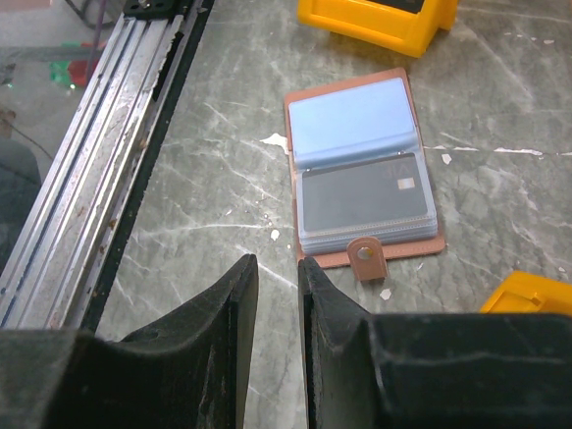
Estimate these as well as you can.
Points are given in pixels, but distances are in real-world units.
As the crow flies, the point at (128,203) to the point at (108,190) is 0.9 inches.
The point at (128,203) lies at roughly 14.2 inches from the camera.
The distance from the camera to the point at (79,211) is 14.4 inches.
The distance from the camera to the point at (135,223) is 13.5 inches.
